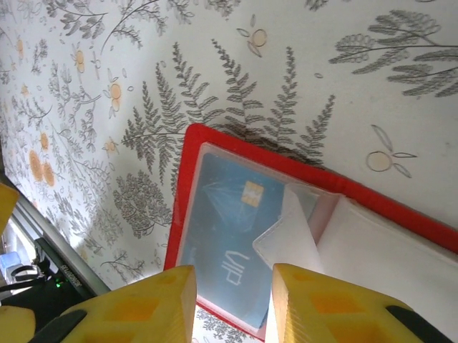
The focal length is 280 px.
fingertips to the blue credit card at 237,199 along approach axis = 1.7 inches
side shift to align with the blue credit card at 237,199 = right: 0.1 inches
